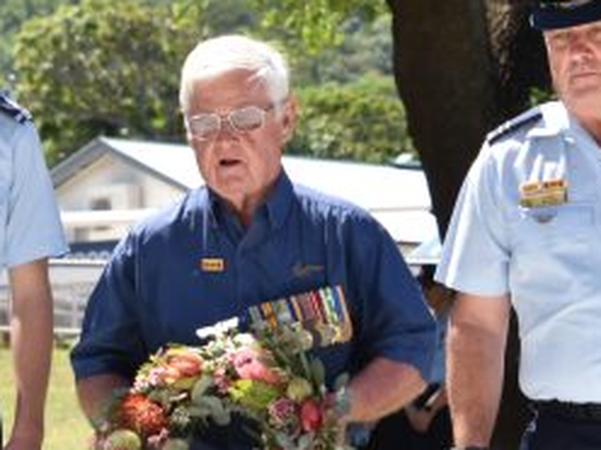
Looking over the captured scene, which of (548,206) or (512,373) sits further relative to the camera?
(512,373)

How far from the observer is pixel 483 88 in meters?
14.6

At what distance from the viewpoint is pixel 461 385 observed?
19.3ft

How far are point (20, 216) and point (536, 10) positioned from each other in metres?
1.37

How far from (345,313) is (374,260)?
15 cm

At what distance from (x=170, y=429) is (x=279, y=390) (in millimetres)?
255

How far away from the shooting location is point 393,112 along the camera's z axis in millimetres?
79497

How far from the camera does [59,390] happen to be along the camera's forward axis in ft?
99.9

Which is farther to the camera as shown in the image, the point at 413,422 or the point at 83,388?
the point at 413,422

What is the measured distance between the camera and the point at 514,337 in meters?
14.3

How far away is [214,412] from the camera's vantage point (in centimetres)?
521

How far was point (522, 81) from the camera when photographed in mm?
14883

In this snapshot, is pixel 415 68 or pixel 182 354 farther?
pixel 415 68

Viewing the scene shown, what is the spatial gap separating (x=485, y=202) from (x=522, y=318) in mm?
299

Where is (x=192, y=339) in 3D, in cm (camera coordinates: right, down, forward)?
(-25, 27, 556)

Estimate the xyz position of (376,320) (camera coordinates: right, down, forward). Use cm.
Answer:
(18, 22, 560)

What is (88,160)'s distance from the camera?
56205 mm

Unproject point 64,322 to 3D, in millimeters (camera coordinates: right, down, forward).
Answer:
(-3600, 1496, 36622)

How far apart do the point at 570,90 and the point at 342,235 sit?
70 centimetres

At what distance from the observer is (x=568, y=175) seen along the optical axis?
5806 mm

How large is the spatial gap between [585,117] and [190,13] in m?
15.8
